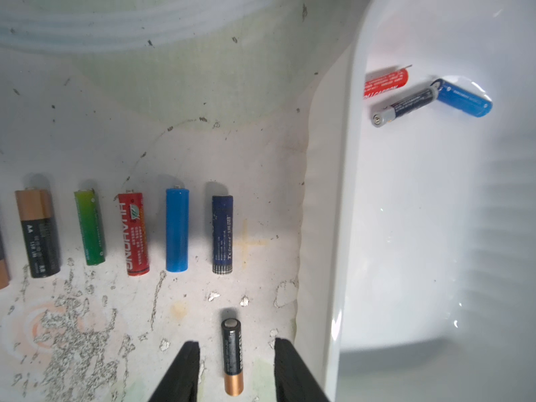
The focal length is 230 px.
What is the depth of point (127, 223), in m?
0.13
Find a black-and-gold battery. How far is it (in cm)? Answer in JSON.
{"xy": [231, 326], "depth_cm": 15.3}
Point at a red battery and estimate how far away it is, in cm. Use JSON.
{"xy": [130, 200], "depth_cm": 13.2}
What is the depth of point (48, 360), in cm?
15.2
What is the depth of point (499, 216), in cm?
16.0
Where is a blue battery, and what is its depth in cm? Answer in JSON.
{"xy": [177, 196], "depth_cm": 13.5}
